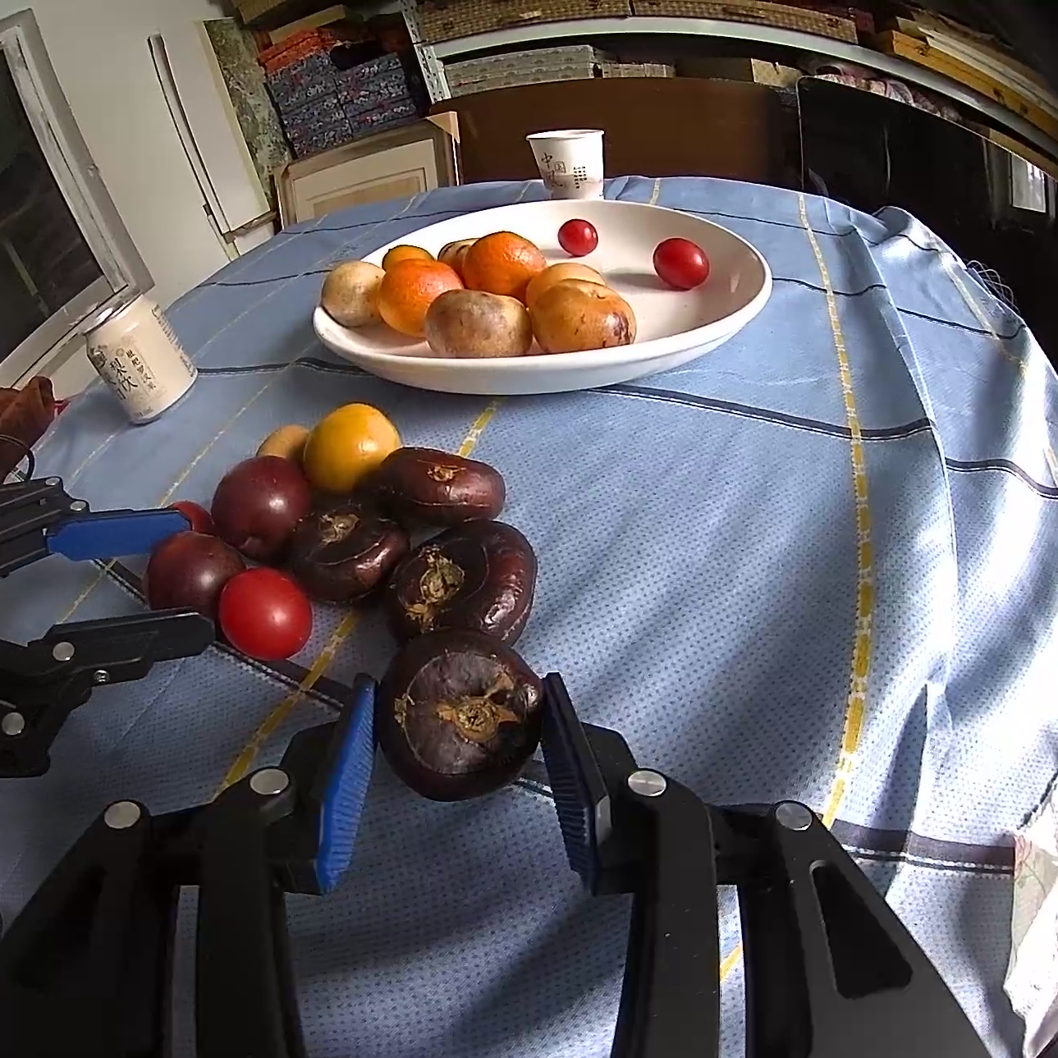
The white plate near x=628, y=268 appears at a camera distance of 27.0 cm.
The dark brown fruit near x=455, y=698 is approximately 3.7 cm in width.
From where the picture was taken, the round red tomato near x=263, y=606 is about 14.6 cm away.
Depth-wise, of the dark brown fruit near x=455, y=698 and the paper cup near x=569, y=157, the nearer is the dark brown fruit.
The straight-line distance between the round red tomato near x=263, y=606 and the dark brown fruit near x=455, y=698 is 7.2 cm.
